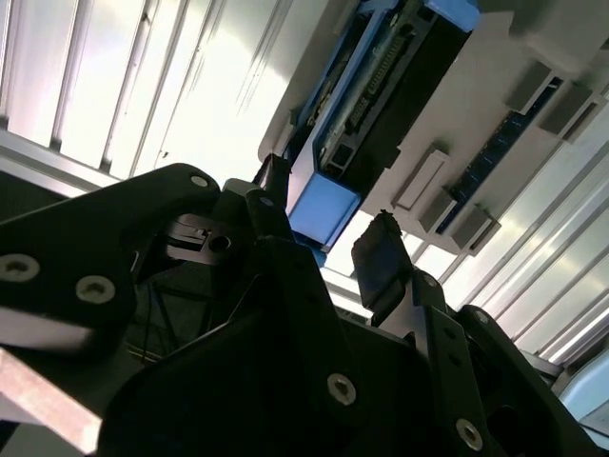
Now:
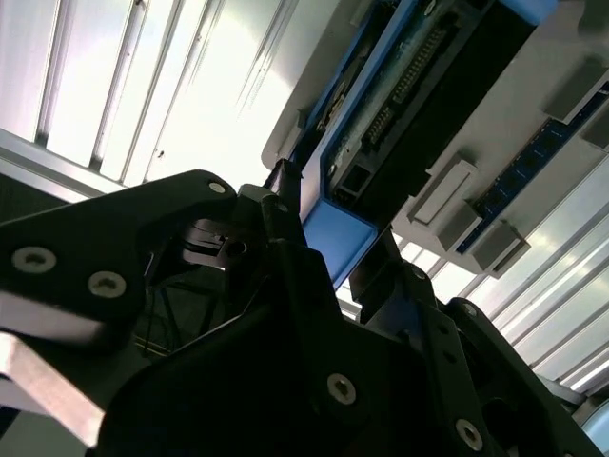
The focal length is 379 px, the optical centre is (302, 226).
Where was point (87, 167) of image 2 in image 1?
[97, 168]
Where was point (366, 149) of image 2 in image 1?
[349, 130]
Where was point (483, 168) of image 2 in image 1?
[456, 156]
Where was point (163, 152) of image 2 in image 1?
[167, 153]
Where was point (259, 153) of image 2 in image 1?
[255, 150]
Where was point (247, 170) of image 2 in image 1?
[243, 166]
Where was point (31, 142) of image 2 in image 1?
[46, 147]
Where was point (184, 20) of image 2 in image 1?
[185, 34]
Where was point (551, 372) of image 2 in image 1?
[531, 346]
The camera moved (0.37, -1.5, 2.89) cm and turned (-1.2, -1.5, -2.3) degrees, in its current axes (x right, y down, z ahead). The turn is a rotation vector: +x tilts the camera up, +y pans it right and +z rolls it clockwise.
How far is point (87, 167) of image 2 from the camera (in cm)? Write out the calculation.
In image 1: (97, 168)
Lens distortion: small
Corrected for the turn = (97, 168) rotated by (1.2, 1.5, 2.3) degrees = (112, 153)
Shift in x = 112 - 87 = 25 px
Pixels from centre = 112 - 302 = -190 px
Depth = (focal length * move right - pixels from centre * move ahead) / shift = (379 * 0.37 - (-190) * 2.89) / 25 = (140.23 - (-549.1)) / 25 = 689.33 / 25 = 27.6 cm
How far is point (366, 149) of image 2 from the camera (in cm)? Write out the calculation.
In image 1: (349, 130)
Lens distortion: small
Corrected for the turn = (349, 130) rotated by (1.2, 1.5, 2.3) degrees = (363, 123)
Shift in y = 123 - 149 = -26 px
Pixels from centre = 123 - 226 = -103 px
Depth = (focal length * move down - pixels from centre * move ahead) / shift = (379 * (-1.5) - (-103) * 2.89) / (-26) = (-568.5 - (-297.67)) / (-26) = -270.83 / (-26) = 10.4 cm
